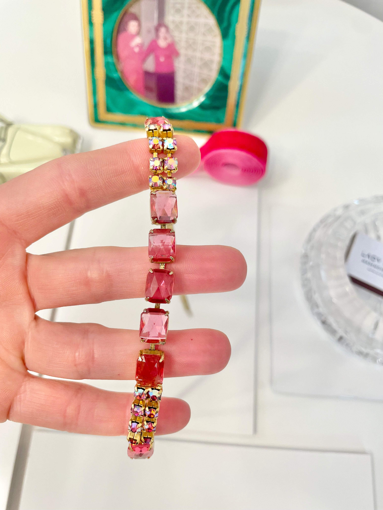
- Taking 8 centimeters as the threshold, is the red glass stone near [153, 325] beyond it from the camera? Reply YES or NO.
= YES
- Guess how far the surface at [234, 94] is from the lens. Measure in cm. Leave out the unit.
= 24.6
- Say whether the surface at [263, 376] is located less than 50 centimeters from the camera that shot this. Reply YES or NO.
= YES
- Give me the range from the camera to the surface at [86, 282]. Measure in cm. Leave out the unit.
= 19.7
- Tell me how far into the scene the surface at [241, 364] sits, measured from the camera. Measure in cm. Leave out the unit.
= 22.1
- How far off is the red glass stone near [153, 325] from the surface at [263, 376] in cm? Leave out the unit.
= 5.3
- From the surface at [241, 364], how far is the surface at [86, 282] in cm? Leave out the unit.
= 6.6
